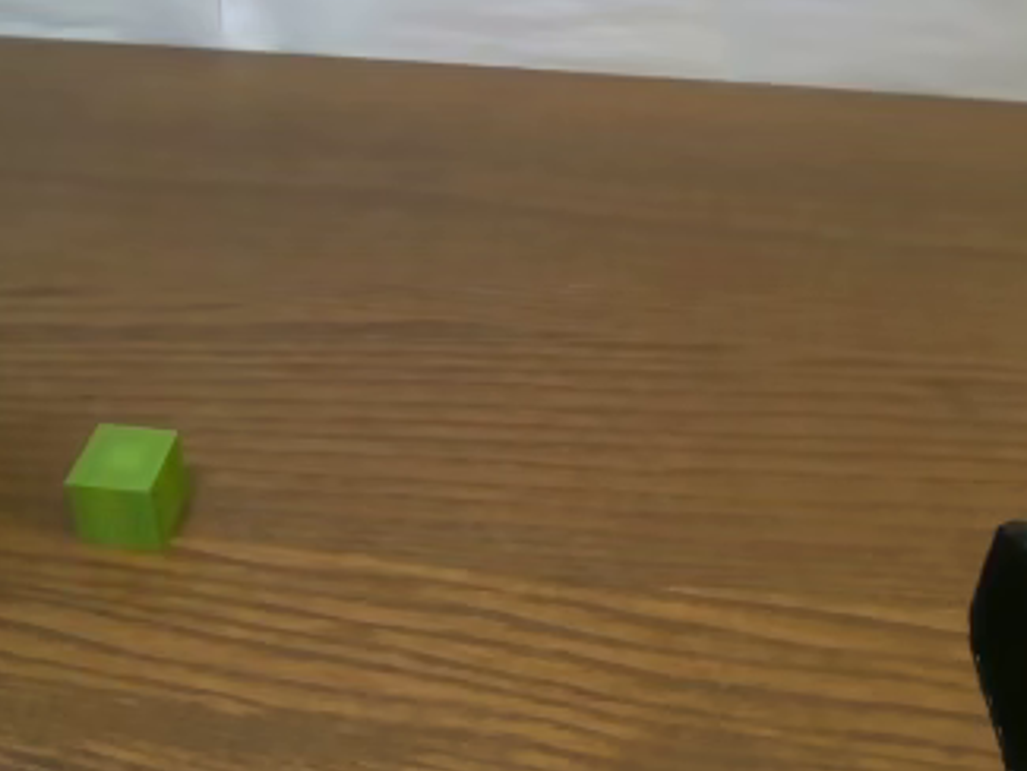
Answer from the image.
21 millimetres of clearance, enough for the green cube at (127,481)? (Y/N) N
